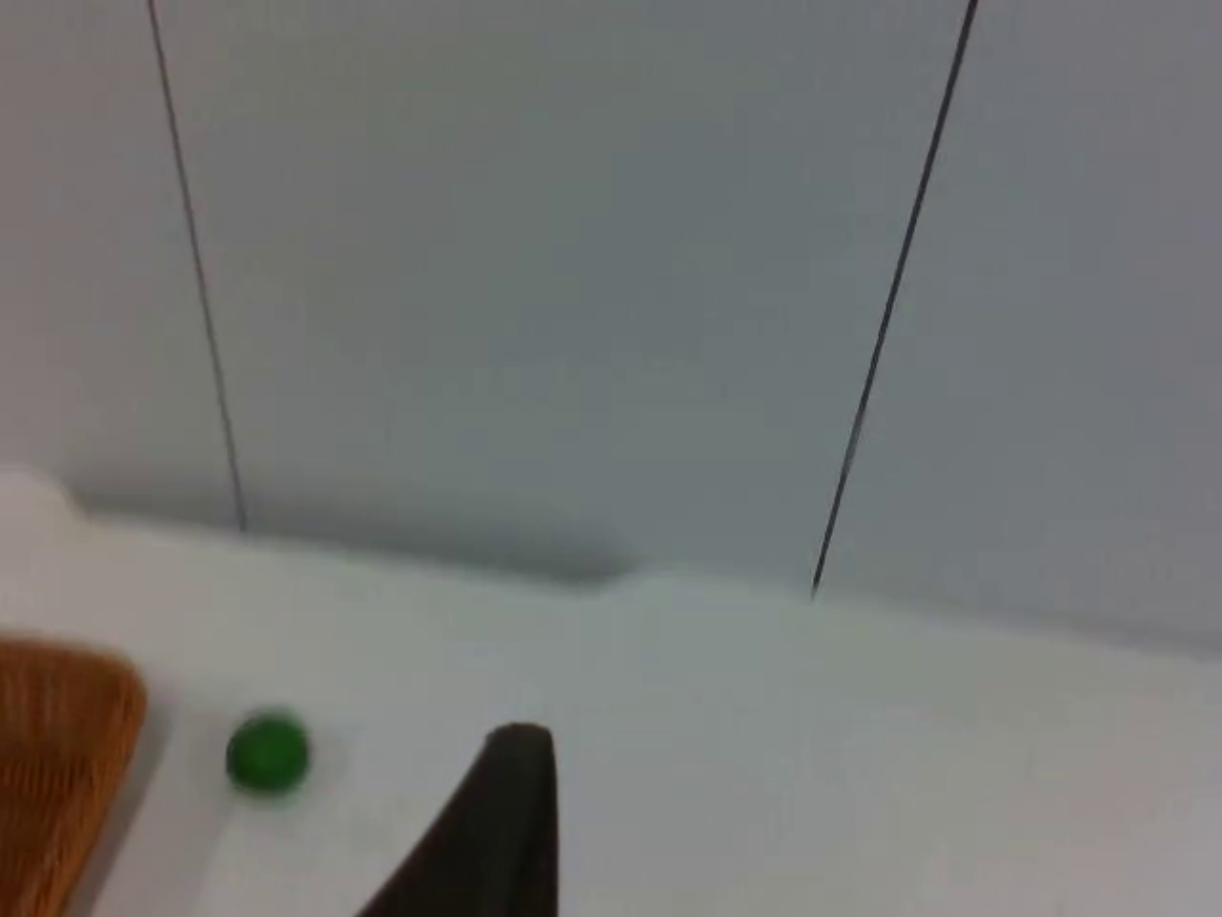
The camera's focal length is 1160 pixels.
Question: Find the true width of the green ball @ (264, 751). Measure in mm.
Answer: 43

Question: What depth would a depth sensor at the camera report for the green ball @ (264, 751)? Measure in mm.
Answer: 622

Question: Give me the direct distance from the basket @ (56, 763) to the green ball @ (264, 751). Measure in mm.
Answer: 117

